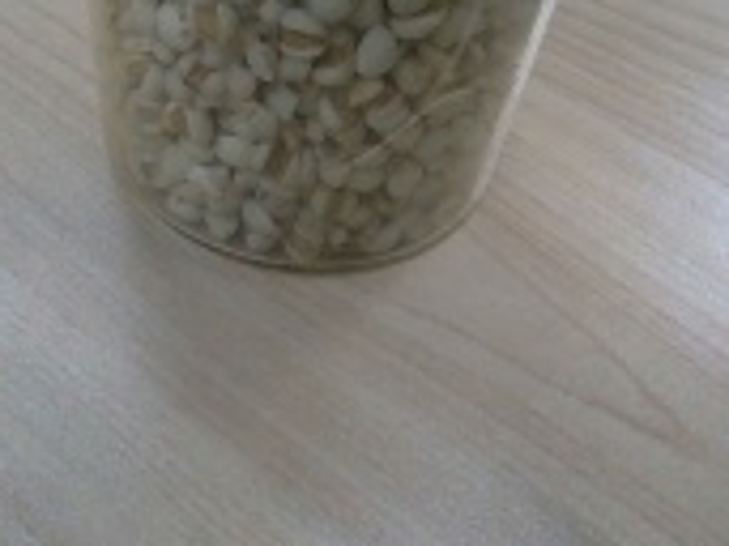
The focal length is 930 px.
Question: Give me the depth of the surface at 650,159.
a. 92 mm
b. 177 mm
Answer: b

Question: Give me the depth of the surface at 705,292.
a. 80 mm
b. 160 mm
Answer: b

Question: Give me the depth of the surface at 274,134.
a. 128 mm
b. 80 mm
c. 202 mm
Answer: a

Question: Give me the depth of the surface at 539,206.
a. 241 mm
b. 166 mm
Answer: b

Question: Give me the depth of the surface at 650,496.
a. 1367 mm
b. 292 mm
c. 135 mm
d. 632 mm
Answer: c

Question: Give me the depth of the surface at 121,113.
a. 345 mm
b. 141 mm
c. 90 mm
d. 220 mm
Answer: b

